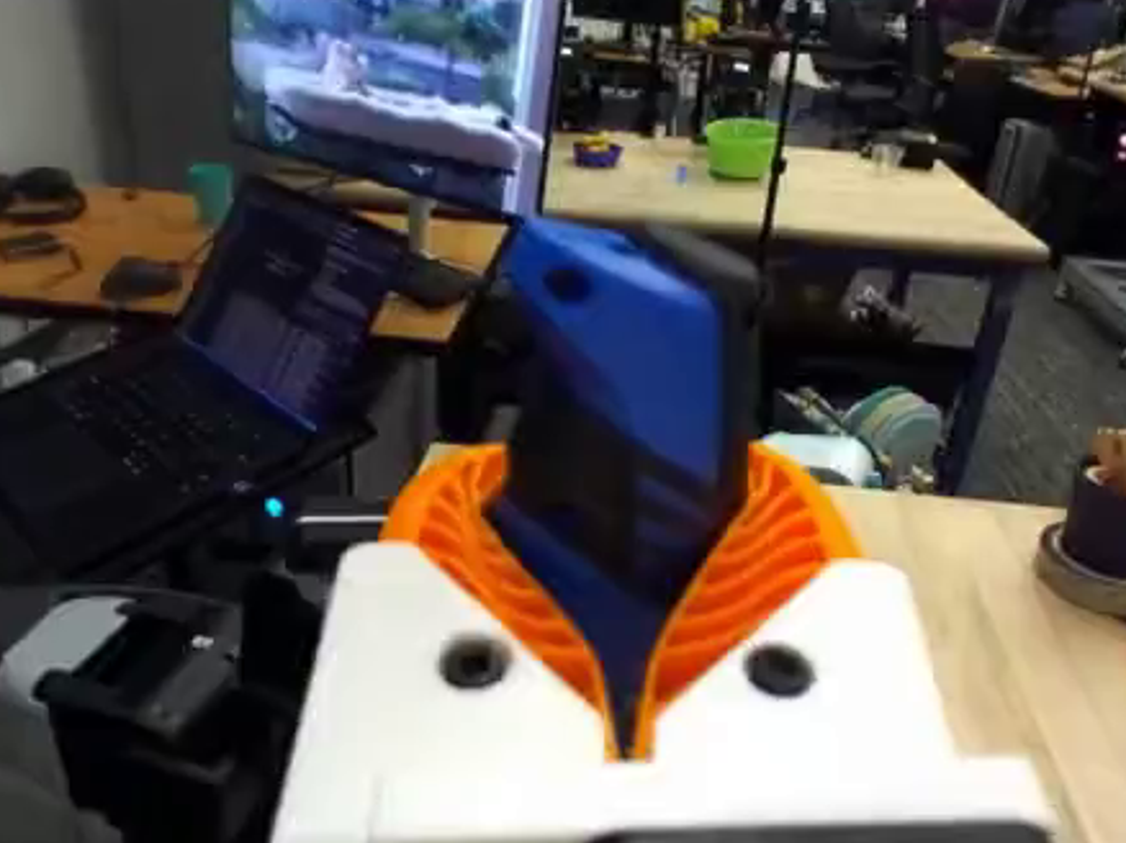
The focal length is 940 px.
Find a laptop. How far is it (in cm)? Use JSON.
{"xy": [176, 422], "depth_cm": 92.4}
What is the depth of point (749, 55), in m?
3.915
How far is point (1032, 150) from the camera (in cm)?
512.0
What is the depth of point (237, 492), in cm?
83.3
